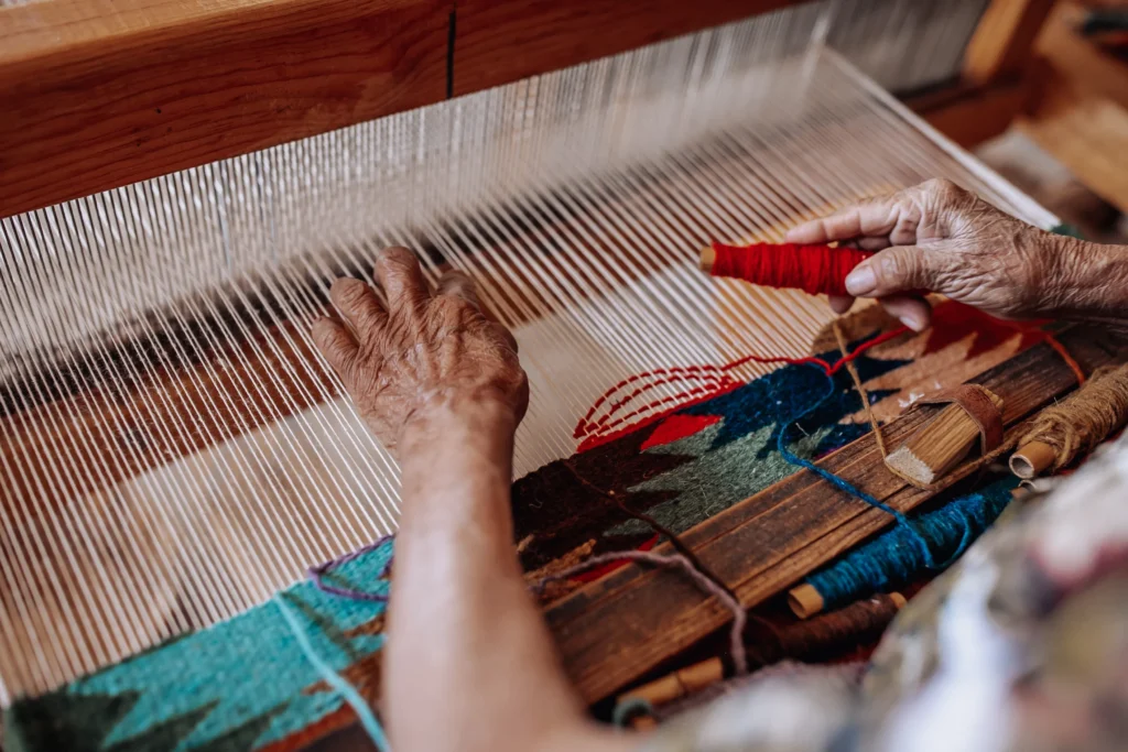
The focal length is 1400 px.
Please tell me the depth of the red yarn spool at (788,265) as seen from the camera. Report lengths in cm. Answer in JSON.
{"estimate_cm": 82.6}
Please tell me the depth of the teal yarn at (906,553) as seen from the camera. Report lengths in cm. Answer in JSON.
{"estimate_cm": 74.2}
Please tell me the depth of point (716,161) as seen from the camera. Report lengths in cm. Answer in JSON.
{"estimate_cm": 100.8}
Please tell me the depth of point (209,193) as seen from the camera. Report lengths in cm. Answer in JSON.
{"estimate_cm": 82.9}
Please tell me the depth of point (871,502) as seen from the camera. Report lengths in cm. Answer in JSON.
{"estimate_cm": 75.8}
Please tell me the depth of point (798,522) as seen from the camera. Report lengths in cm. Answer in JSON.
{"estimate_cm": 74.4}
